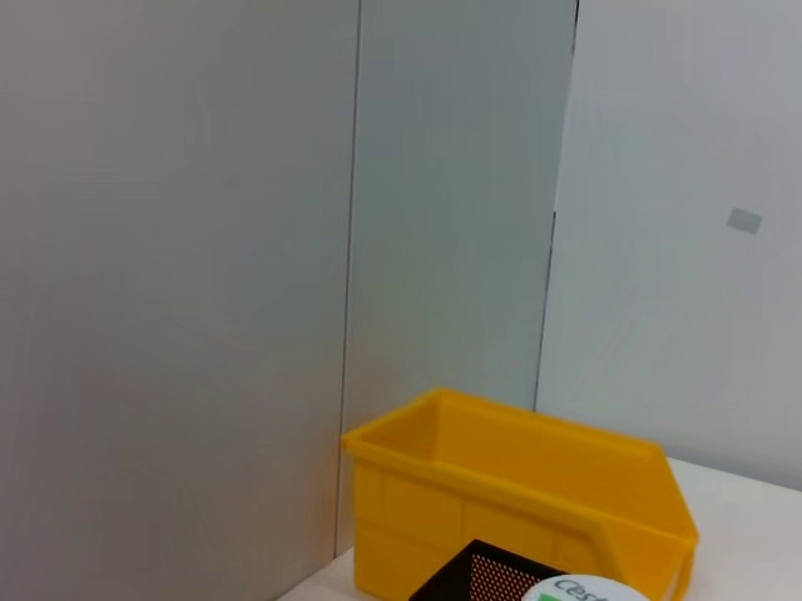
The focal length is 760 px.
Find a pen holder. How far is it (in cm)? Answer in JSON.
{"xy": [483, 579], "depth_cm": 42.2}
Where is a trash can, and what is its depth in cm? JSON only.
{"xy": [513, 501], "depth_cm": 46.1}
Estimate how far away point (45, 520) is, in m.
0.375
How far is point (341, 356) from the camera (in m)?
0.561
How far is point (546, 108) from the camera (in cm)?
81.1
